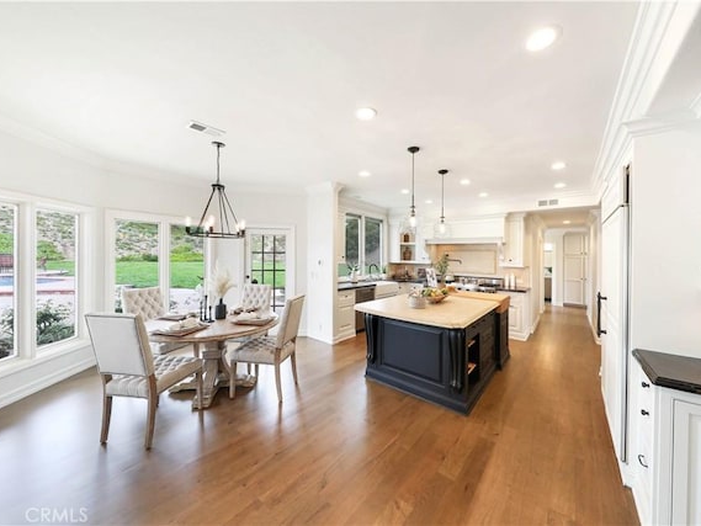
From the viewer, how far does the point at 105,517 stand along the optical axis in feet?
5.31

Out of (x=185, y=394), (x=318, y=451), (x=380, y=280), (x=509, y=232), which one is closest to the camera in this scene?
(x=318, y=451)

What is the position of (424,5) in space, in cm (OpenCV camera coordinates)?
(35, -120, 132)

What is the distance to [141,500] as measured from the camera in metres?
1.73

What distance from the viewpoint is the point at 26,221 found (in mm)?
3007

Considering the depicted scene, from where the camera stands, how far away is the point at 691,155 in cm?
153

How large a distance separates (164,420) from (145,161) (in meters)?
3.11

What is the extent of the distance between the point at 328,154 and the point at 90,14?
7.10ft

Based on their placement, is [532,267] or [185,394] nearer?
[185,394]

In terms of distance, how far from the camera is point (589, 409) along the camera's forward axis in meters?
2.70

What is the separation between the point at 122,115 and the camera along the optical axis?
2476 mm

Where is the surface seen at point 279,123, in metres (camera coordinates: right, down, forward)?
(-0.64, -1.25, 2.57)

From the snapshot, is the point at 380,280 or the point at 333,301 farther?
the point at 380,280

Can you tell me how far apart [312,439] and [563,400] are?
2.54 metres

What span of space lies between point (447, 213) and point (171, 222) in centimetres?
523

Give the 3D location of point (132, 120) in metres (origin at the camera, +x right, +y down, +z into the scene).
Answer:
(-1.92, -1.26, 2.57)

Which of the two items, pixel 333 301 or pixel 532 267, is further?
pixel 532 267

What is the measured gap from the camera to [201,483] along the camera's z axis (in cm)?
185

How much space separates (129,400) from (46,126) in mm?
2760

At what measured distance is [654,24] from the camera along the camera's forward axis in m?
1.25

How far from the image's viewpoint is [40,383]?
3.10 m

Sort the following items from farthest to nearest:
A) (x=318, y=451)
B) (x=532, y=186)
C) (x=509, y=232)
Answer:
1. (x=509, y=232)
2. (x=532, y=186)
3. (x=318, y=451)

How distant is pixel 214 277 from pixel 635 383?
3649 mm
